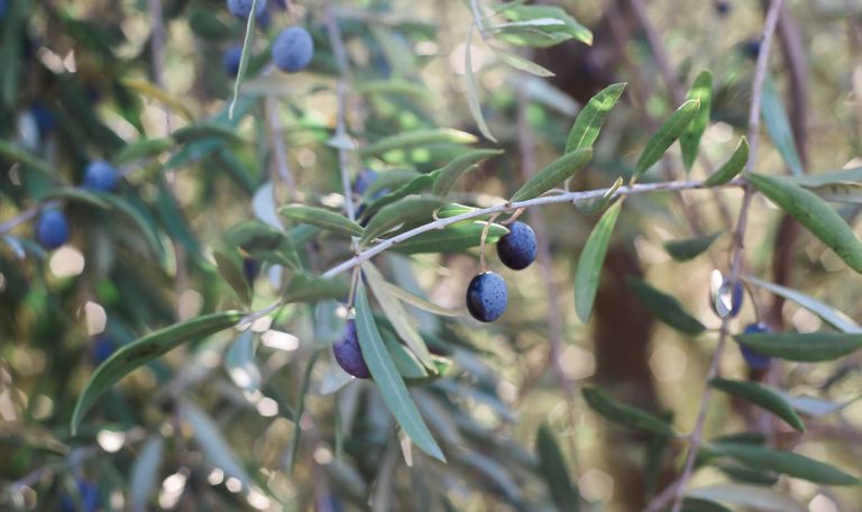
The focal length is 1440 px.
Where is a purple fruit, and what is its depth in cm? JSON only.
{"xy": [350, 353], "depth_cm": 45.4}
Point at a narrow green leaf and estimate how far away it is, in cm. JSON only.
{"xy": [390, 377], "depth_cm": 44.8}
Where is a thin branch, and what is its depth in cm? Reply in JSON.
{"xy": [515, 207], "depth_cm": 43.7}
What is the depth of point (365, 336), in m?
0.45
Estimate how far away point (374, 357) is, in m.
0.45
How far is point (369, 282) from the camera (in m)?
0.47
